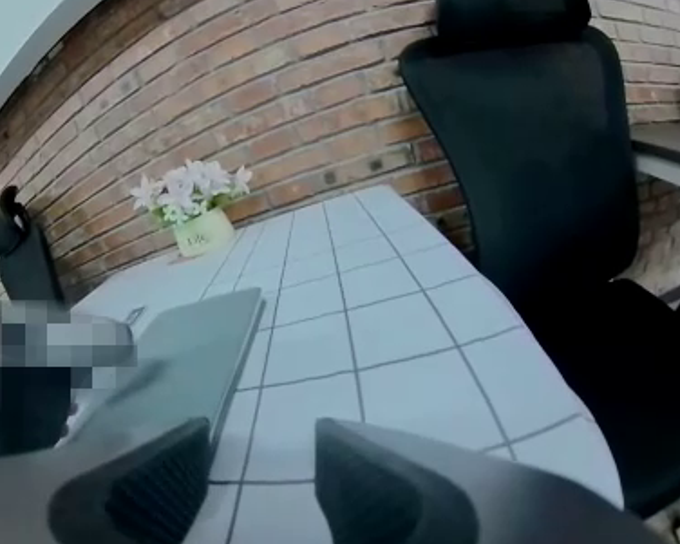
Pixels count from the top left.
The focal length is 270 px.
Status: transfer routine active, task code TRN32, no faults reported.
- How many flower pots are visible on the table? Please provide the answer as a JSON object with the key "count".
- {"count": 1}
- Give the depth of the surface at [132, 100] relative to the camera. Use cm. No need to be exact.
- 49 cm
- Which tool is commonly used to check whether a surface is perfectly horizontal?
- A spirit level.
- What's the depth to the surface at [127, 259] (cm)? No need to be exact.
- 68 cm
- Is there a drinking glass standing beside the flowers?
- No, there is not.
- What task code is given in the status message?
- TRN32
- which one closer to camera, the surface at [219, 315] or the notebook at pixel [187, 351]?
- The notebook at pixel [187, 351]
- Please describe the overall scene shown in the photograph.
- The photograph shows a white table surface with a dark grid pattern, set against a brick wall. A pot of pale flowers and a flat grey-green object rest on the table, and a black high-backed chair stands to the right. Two dark gripper jaws extend into view from the bottom edge, and a small area at the left is pixelated.
